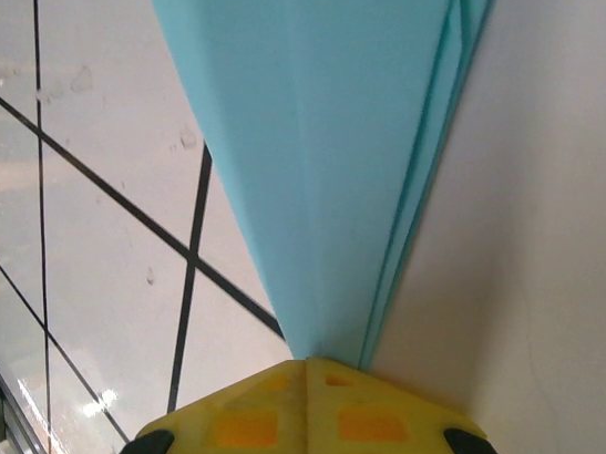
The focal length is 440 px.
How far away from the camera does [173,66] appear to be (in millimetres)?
105

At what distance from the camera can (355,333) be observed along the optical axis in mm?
85

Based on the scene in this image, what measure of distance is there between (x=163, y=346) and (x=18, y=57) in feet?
0.415

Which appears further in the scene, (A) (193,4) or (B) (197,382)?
(B) (197,382)

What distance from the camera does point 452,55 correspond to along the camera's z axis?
0.062 metres

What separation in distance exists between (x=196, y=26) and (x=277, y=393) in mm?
79

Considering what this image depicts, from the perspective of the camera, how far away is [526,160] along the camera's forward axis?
60 mm

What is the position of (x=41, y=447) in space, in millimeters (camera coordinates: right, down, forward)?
(-159, 134, 262)

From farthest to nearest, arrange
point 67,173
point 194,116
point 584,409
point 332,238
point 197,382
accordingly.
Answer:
point 67,173
point 197,382
point 194,116
point 332,238
point 584,409

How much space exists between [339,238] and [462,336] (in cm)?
2.7

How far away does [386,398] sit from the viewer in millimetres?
73

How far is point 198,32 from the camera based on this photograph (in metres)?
0.096

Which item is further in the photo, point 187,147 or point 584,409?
point 187,147

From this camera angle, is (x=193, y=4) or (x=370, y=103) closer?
(x=370, y=103)

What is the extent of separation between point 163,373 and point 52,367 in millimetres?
112

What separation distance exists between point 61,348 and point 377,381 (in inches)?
7.00

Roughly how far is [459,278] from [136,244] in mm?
100

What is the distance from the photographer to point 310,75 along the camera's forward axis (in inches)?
3.06

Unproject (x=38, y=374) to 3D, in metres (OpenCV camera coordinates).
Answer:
(-0.146, 0.081, 0.237)

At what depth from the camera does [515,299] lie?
6.5 centimetres

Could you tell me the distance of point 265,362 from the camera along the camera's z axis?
4.16 inches

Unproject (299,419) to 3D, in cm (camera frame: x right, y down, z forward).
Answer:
(-0.1, 2.9, 6.7)

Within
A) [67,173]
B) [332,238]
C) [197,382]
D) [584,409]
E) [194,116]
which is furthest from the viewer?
[67,173]
